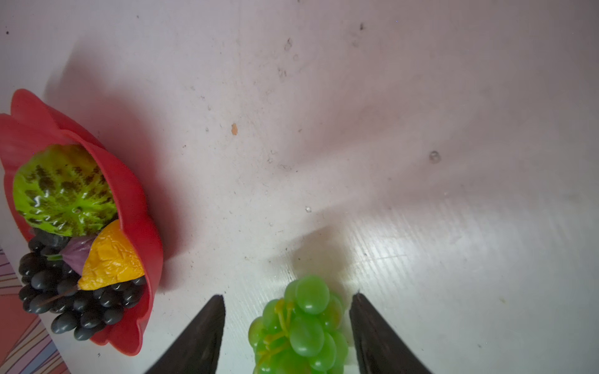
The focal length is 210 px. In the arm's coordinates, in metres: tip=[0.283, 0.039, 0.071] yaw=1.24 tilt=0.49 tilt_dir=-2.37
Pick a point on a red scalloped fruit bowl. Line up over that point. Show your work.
Red scalloped fruit bowl: at (46, 127)
Spot straight below the gripper: (303, 274)
Error right in the image ≈ -0.203 m
Error up in the image ≈ 0.073 m
Image right, in the arm's axes = (cos(yaw), sin(yaw)) = (cos(1.24), sin(1.24)) = (0.325, 0.946)
Image up, in the arm's axes = (-sin(yaw), cos(yaw)) = (-0.946, 0.325)
Move = error right × image right + error up × image up = -0.203 × (0.325, 0.946) + 0.073 × (-0.946, 0.325) = (-0.135, -0.168) m
Target = tip + move = (0.283, 0.039) + (-0.135, -0.168) = (0.148, -0.129) m
Distance to move = √((-0.135)² + (-0.168)²) = 0.216 m
Lined up before the move (within 0.02 m)? 0.216 ≥ 0.02, so no
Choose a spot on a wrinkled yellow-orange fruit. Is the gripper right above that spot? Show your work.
Wrinkled yellow-orange fruit: at (113, 262)
Spot straight below the gripper: (303, 274)
Error right in the image ≈ -0.158 m
Error up in the image ≈ -0.027 m (measured in the arm's xy plane; from this camera angle, the point appears above the landing spot)
Image right, in the arm's axes = (cos(yaw), sin(yaw)) = (cos(1.24), sin(1.24)) = (0.325, 0.946)
Image up, in the arm's axes = (-sin(yaw), cos(yaw)) = (-0.946, 0.325)
Move = error right × image right + error up × image up = -0.158 × (0.325, 0.946) + (-0.027) × (-0.946, 0.325) = (-0.026, -0.158) m
Target = tip + move = (0.283, 0.039) + (-0.026, -0.158) = (0.257, -0.119) m
Distance to move = √((-0.026)² + (-0.158)²) = 0.160 m
Lined up (within 0.02 m)? 0.160 ≥ 0.02, so no
